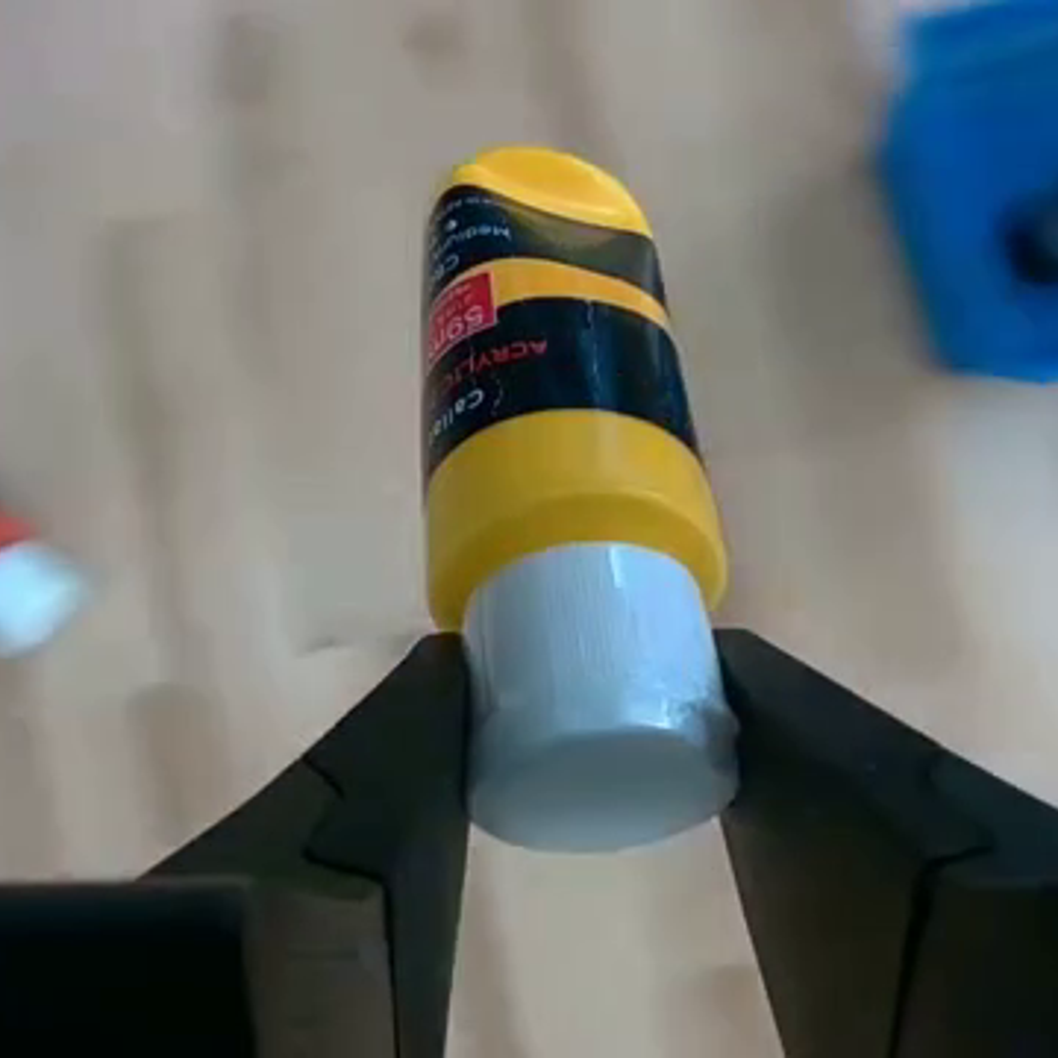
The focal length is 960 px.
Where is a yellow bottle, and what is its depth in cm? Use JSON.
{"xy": [571, 515], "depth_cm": 9.9}
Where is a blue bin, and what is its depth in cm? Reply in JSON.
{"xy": [1035, 72], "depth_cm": 31.0}
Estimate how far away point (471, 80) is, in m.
0.332
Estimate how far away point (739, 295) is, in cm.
33.0
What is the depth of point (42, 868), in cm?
30.3
